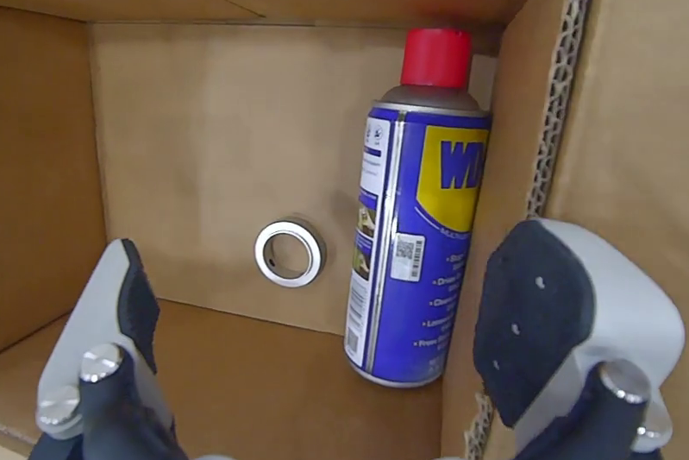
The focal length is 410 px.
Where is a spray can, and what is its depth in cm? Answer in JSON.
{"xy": [426, 134], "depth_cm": 19.7}
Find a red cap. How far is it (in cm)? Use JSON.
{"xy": [437, 55], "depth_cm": 20.2}
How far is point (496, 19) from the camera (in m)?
0.194
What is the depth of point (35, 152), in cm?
28.1
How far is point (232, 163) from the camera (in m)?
0.302
